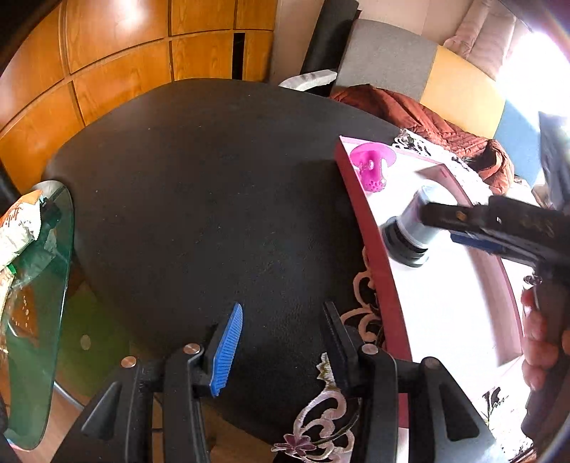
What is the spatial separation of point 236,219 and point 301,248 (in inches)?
2.51

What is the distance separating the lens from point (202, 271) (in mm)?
162

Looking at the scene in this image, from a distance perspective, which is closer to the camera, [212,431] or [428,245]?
[212,431]

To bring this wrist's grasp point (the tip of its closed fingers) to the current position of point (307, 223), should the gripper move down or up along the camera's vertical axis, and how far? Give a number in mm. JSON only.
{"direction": "up", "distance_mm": 58}

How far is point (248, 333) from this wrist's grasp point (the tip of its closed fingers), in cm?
3.2

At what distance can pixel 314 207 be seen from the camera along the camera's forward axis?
20.8 cm

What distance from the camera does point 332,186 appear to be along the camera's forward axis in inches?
9.01

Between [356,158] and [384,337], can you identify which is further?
[356,158]

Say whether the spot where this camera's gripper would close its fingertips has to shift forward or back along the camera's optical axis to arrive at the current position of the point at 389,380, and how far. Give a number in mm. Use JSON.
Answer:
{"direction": "back", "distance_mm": 73}

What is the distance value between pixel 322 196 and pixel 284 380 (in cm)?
17.3

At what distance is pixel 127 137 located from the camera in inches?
10.69

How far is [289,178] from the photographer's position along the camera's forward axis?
0.749 feet

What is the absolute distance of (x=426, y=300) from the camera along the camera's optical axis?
6.26 inches

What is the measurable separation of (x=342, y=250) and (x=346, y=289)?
3.6 cm

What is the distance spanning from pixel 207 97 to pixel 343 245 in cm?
42.5

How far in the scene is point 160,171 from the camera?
223 mm

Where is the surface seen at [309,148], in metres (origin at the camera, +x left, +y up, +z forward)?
(-0.039, 0.135, 0.270)

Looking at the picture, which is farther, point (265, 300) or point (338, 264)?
point (338, 264)

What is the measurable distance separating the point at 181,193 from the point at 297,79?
23.92 inches

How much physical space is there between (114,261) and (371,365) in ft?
0.68

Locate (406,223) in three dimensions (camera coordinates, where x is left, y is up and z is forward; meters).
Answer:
(-0.104, 0.021, 0.157)

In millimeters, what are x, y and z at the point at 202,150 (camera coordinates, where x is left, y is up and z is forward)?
(100, 127, 250)

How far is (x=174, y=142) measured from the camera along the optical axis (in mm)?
260

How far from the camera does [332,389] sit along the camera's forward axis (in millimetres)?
120

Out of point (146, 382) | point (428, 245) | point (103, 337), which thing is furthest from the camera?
point (428, 245)

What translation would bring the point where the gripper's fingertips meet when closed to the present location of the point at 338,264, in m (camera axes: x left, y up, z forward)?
(-0.048, 0.022, 0.044)

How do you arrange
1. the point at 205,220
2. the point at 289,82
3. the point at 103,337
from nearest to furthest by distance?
the point at 103,337, the point at 205,220, the point at 289,82
